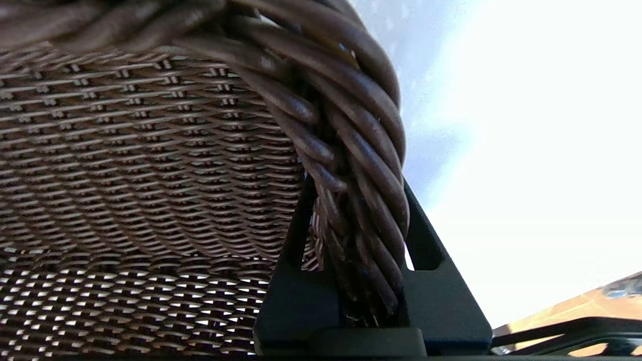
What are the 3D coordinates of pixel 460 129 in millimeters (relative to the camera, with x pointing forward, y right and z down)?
(209, 90, -35)

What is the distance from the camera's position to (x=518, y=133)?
20.9 centimetres

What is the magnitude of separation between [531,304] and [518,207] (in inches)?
4.86

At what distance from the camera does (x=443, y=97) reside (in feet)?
0.647

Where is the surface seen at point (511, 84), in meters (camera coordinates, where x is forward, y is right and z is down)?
(0.190, 0.112, -0.058)

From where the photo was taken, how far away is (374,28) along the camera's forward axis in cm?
17.8

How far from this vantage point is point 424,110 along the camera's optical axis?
20.3 centimetres

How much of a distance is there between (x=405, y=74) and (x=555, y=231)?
187 millimetres

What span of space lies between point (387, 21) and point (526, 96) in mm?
97

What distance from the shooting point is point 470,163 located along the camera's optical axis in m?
0.225

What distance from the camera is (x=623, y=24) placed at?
0.171 m

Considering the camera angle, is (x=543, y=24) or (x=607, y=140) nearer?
(x=543, y=24)

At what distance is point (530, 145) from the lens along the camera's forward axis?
21.5cm

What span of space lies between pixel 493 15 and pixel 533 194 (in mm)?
138

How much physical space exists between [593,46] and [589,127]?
0.054m

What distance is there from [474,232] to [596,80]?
0.131 meters

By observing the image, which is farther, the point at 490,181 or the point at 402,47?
the point at 490,181

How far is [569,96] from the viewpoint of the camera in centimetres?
19.4

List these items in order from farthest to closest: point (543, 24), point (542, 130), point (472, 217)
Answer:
point (472, 217)
point (542, 130)
point (543, 24)

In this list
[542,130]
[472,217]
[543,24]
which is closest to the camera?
[543,24]

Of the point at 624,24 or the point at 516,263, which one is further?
the point at 516,263

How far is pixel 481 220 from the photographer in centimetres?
25.7

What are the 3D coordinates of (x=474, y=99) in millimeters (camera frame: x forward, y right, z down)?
(197, 93, -51)
